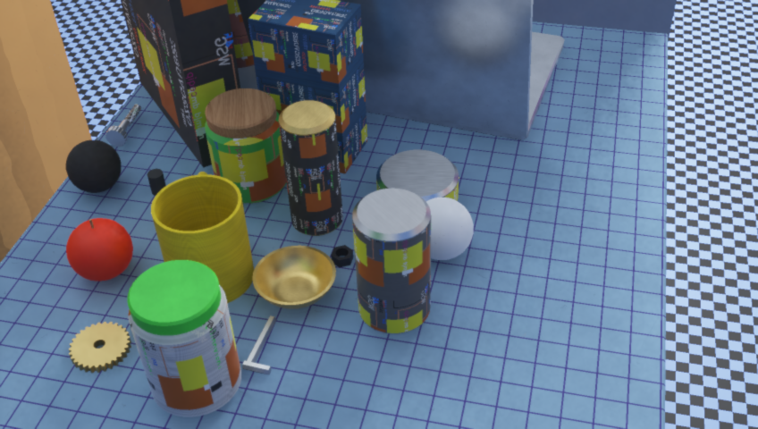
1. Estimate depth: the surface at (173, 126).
Approx. 41.8 inches
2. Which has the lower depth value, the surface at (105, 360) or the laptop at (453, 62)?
The surface at (105, 360)
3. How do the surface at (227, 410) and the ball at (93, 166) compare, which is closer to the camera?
The surface at (227, 410)
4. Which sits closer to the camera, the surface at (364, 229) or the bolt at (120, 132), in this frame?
The surface at (364, 229)
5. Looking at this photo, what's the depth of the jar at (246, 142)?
Approx. 35.5 inches
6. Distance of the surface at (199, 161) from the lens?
Approx. 39.8 inches
